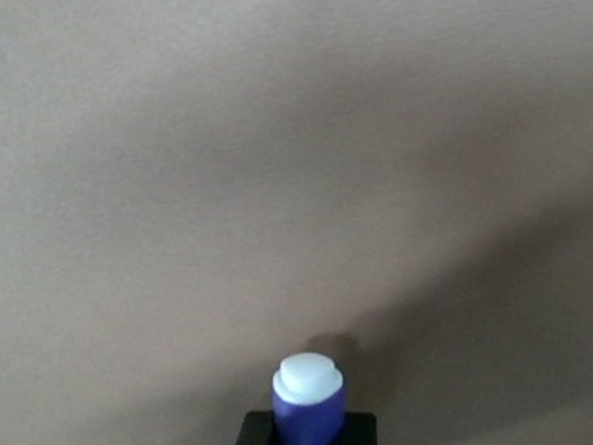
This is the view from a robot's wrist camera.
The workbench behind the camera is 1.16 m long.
Which is nearer in depth, the spot at column 305, row 442 or the spot at pixel column 80, row 444?
spot at column 305, row 442

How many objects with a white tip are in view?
One

Quick one: depth of the spot at pixel column 23, row 211, in cm? Leave out the unit.
16.1

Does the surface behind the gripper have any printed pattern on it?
No, it looks plain, with only soft shadows across it.

So how far away from us is the spot at pixel column 461, row 65 in this picture, in cm? Leave out the unit.
13.4

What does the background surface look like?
A plain greyish-beige surface

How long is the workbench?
1.16 m

